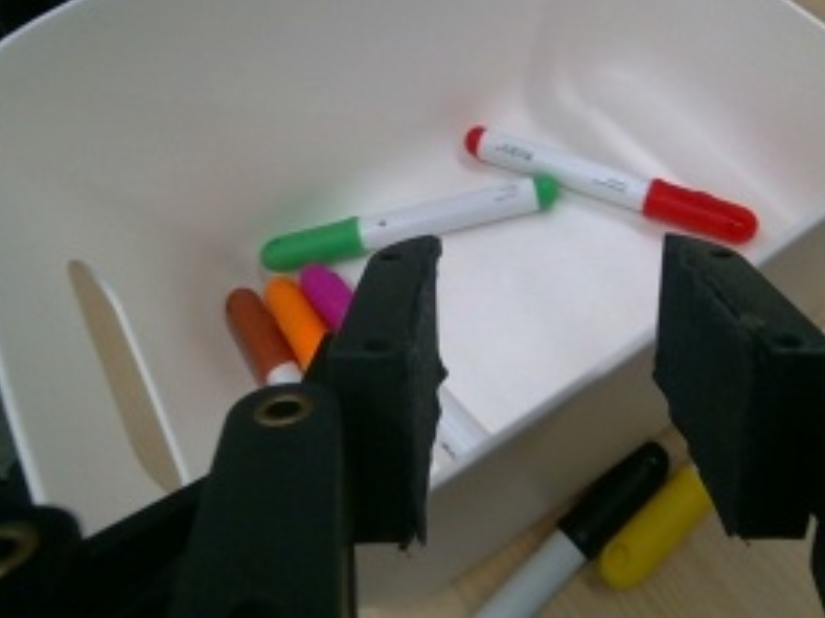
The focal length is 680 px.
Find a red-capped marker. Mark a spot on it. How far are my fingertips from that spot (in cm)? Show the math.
Where the fingertips would meet: pixel (544, 293), depth ≈ 11.2 cm
Red-capped marker: pixel (669, 202), depth ≈ 28.1 cm
Ahead = object depth − fingertip depth = 28.1 − 11.2 = 16.9 cm
Right of the fingertips ≈ 6.5 cm
Down from the fingertips ≈ -2.5 cm
Distance = √(ahead² + right² + down²) = √(16.9² + 6.5² + (-2.5)²) = 18.3 cm
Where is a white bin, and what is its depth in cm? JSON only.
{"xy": [239, 101], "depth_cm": 24.9}
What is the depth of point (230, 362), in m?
0.270
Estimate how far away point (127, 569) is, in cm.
6.1
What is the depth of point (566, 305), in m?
0.283
